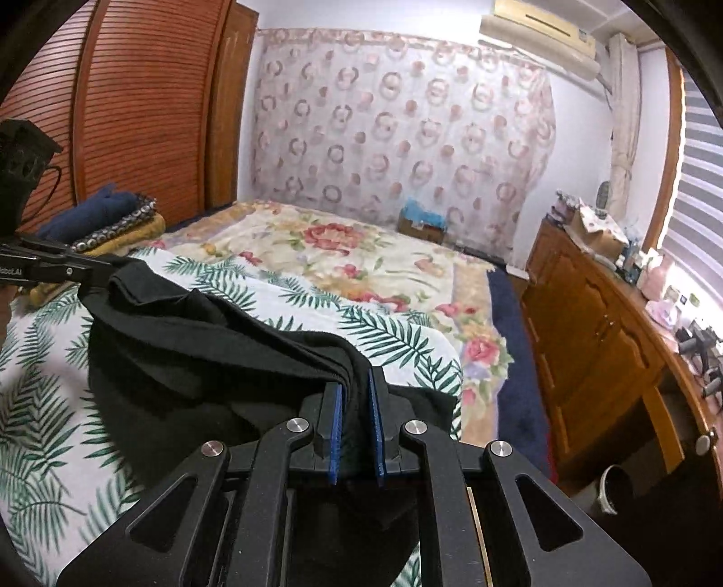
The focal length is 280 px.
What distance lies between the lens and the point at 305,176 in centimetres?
198.6

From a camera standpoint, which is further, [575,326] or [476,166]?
[476,166]

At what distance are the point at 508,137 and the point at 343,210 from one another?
1.35 metres

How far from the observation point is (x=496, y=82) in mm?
1244

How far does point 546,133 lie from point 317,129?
166.2 centimetres

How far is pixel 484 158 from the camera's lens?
5.118ft

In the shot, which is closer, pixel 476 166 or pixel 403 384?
pixel 403 384

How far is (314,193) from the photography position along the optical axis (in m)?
2.04

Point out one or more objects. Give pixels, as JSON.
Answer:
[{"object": "bedspread", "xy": [41, 407]}]

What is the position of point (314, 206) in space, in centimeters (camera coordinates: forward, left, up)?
(209.1, 29.9, 73.0)

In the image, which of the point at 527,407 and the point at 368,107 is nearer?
the point at 527,407

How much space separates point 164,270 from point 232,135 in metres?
2.01

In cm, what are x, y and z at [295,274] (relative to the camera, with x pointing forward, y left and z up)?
(85.7, 17.9, 7.9)

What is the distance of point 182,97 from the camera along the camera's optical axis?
0.81 metres

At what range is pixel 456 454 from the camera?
61 mm

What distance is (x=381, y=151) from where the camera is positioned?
1.76 metres

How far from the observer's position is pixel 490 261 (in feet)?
5.93

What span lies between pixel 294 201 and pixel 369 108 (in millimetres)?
946
